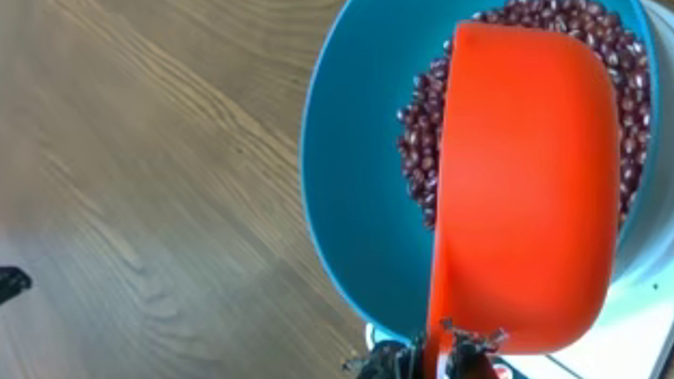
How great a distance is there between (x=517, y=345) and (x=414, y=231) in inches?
8.08

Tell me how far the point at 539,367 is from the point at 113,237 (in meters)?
0.456

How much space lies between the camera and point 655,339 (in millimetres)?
267

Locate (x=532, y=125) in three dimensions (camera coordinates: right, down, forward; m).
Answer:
(0.031, -0.010, 0.107)

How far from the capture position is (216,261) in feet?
1.763

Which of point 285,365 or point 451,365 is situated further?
point 285,365

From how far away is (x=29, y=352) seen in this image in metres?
0.760

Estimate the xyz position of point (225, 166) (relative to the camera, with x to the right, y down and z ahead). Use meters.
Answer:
(-0.081, -0.018, 0.546)

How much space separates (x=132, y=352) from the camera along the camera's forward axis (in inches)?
24.09

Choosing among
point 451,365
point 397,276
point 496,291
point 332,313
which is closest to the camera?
point 451,365

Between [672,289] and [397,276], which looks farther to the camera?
[397,276]

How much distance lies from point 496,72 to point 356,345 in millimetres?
329

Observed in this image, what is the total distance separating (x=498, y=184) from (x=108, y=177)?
624 millimetres

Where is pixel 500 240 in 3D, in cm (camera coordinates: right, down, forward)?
(2.5, 0.8, 10.6)

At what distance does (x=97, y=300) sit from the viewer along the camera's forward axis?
665 millimetres

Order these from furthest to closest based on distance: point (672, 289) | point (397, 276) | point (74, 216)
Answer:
point (74, 216) > point (397, 276) > point (672, 289)

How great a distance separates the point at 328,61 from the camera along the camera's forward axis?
31.3 cm

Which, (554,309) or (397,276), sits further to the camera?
(397,276)

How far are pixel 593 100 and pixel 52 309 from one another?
0.707m

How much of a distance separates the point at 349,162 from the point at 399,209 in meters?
0.031

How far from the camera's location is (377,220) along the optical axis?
1.043 ft

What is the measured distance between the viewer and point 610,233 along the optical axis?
111mm

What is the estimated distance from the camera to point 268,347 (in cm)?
48.3
